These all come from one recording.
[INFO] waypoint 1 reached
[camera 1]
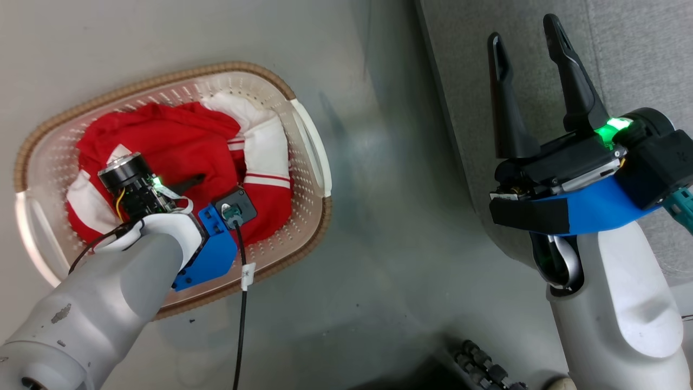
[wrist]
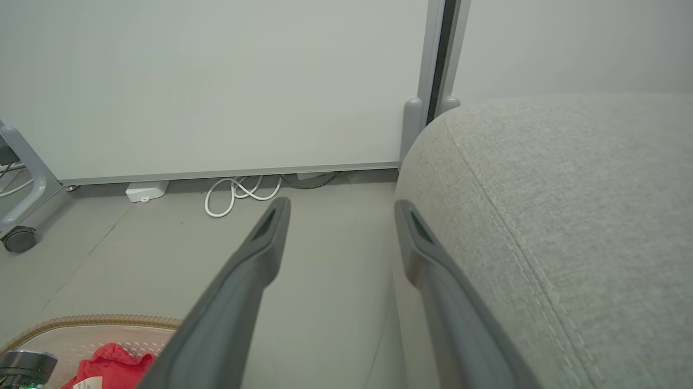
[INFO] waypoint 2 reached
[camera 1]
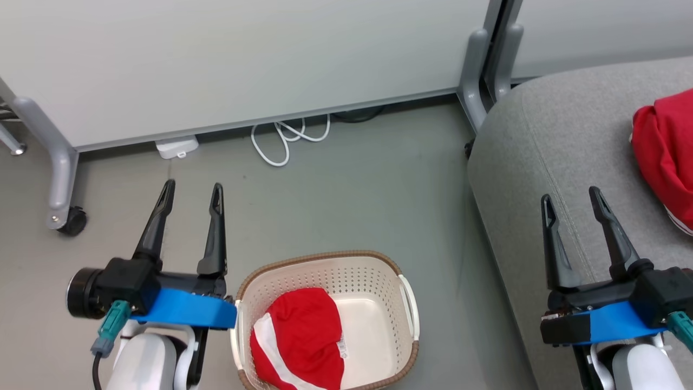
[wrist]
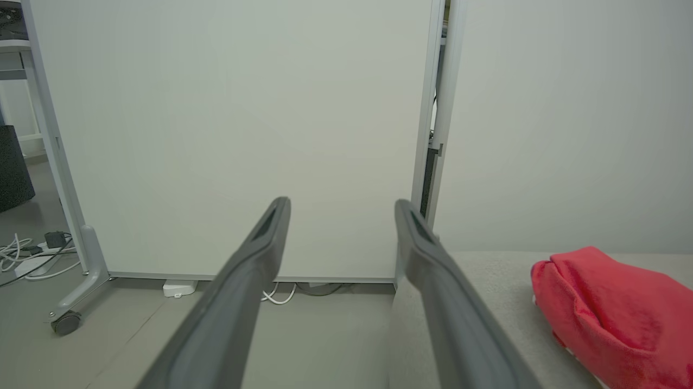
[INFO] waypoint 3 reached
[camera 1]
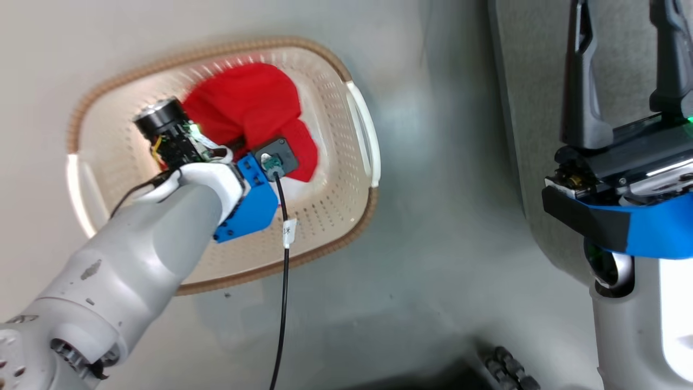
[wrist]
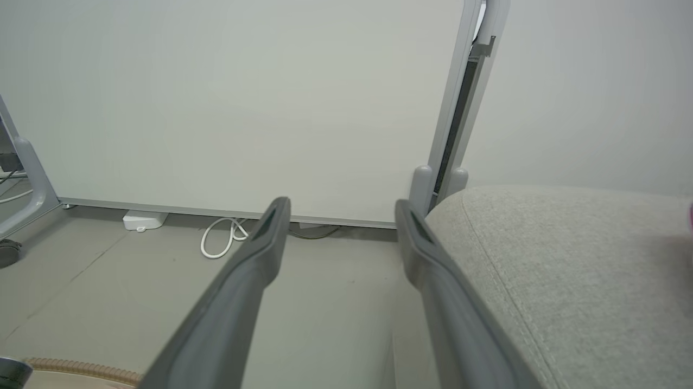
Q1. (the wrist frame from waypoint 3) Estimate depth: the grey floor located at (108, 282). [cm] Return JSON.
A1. {"value_cm": 55.1}

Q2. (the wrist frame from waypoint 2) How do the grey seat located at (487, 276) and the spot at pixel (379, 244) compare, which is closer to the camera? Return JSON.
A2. {"value": "grey seat located at (487, 276)"}

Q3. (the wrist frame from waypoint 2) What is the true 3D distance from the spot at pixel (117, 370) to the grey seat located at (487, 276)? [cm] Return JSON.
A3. {"value_cm": 84.2}

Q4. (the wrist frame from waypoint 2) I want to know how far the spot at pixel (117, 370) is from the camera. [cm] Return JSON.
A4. {"value_cm": 59.7}

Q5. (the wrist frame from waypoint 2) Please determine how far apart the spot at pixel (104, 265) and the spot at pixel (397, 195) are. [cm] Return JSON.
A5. {"value_cm": 94.1}

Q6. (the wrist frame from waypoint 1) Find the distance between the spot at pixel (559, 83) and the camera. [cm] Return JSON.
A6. {"value_cm": 55.1}

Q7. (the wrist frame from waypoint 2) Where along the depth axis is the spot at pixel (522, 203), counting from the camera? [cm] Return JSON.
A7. {"value_cm": 74.5}

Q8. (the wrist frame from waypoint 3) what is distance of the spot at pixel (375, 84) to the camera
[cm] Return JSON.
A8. {"value_cm": 50.9}

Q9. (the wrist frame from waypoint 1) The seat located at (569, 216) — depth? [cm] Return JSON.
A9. {"value_cm": 14.6}

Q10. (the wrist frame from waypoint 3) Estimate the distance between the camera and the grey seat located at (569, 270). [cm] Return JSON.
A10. {"value_cm": 18.0}

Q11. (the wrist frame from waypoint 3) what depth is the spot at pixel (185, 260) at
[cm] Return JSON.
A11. {"value_cm": 62.4}

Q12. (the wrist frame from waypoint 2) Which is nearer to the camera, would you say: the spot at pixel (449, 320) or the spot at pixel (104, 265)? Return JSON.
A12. {"value": "spot at pixel (449, 320)"}

